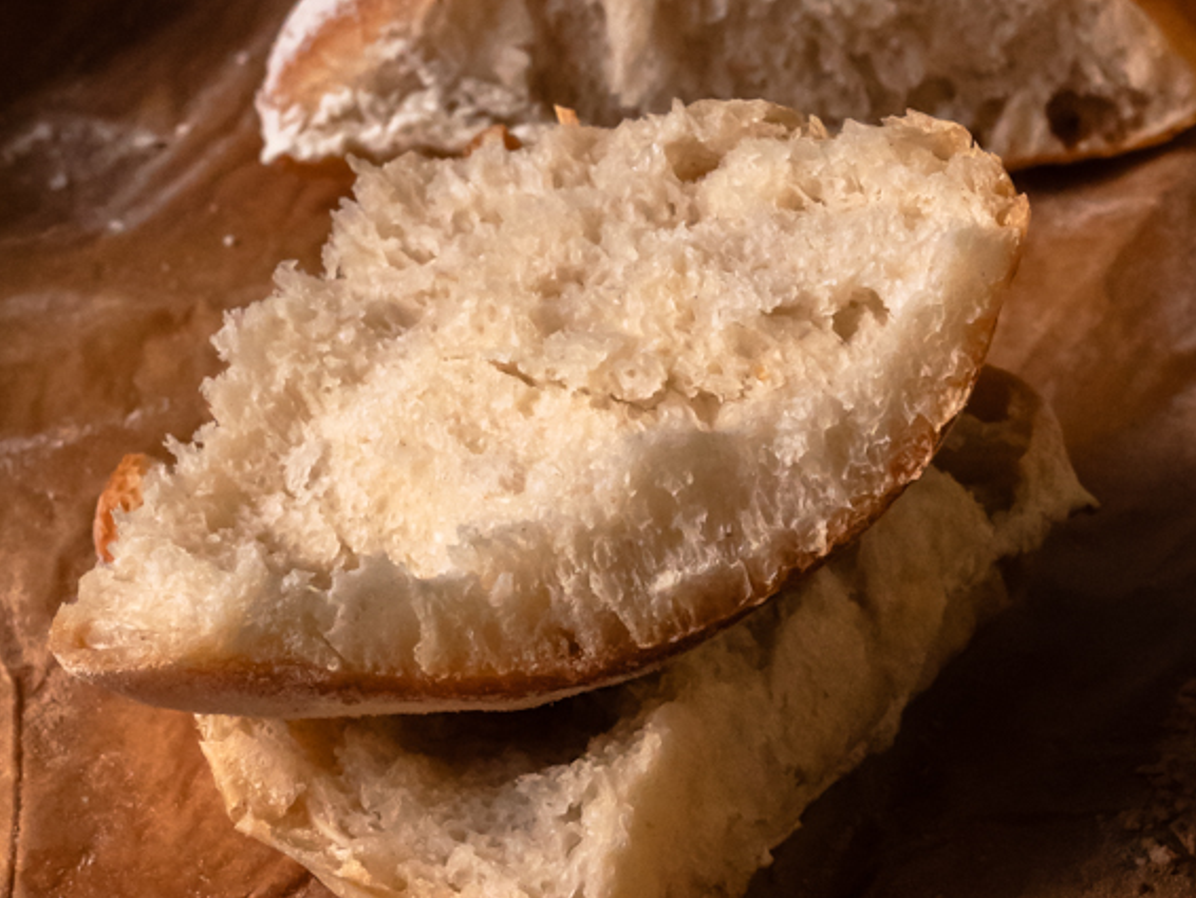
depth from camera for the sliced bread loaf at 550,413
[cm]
~45.0 cm
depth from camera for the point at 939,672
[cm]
~47.6 cm
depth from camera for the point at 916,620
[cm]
~46.8 cm
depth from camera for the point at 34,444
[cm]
~51.0 cm
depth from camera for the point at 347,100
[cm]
~53.2 cm
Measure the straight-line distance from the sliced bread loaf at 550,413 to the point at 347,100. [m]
~0.094 m
